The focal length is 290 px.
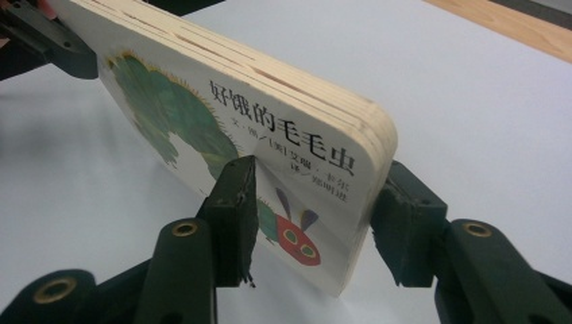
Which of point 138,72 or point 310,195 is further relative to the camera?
point 138,72

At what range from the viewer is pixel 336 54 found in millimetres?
319

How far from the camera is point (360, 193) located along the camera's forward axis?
0.233ft

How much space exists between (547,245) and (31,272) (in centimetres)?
33.3

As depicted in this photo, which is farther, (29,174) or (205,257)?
(29,174)

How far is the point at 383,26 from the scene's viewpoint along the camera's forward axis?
0.346 m

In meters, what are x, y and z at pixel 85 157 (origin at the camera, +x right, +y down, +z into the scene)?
(-0.179, -0.004, 0.261)

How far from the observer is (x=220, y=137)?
103 millimetres

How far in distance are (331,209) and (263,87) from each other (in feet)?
0.129

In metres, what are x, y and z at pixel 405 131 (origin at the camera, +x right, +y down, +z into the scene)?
(0.099, -0.025, 0.243)

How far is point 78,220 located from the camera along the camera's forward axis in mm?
220

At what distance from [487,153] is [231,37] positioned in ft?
0.988

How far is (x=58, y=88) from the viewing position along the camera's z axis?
333 millimetres

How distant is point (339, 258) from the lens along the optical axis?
104 mm

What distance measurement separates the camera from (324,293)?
0.172 metres

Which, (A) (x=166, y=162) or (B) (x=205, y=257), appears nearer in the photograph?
(B) (x=205, y=257)

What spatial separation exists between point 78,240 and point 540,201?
32.0cm

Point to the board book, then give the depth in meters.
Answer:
[270, 127], 0.077 meters
